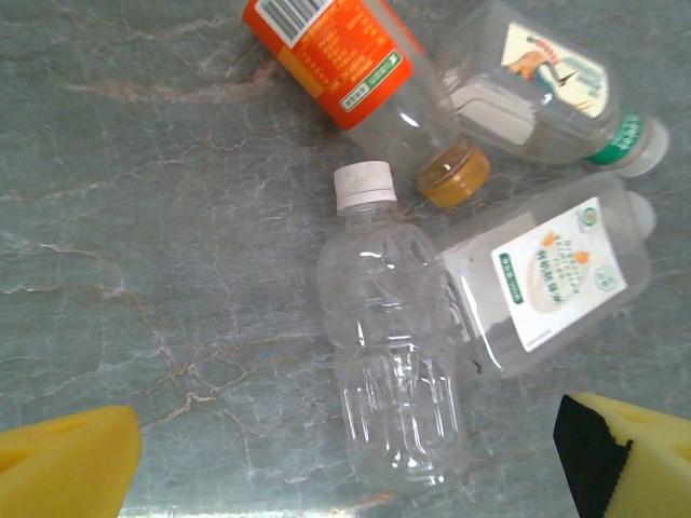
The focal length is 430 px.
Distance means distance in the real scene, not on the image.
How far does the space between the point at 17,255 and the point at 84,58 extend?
101 millimetres

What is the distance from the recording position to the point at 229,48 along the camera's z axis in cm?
23.3

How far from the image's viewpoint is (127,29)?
216mm

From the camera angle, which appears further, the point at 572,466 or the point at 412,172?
the point at 412,172

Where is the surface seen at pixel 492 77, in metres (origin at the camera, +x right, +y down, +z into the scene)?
(0.081, -0.097, 0.223)

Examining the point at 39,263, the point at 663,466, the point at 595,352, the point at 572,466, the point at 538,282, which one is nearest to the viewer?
the point at 663,466

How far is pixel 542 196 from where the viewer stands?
0.243 meters

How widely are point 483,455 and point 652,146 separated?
0.765 feet

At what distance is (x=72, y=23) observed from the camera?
20.7 cm

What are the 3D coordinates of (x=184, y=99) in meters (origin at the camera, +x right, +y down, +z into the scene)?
(-0.083, -0.085, 0.224)

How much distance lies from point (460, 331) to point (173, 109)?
0.629ft

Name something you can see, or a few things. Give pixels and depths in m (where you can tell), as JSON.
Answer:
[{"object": "red-orange bottle", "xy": [346, 54], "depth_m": 0.197}, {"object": "green-banded bottle", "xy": [540, 86], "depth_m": 0.231}, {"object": "square bottle", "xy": [540, 286], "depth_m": 0.234}, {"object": "unlabelled clear bottle", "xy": [394, 367]}]

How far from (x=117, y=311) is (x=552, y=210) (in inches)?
9.38

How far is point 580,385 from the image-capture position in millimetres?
310

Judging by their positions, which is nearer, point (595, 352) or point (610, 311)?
point (610, 311)

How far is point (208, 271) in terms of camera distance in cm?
22.5

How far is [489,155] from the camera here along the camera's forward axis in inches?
11.39

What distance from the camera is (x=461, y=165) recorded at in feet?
0.755
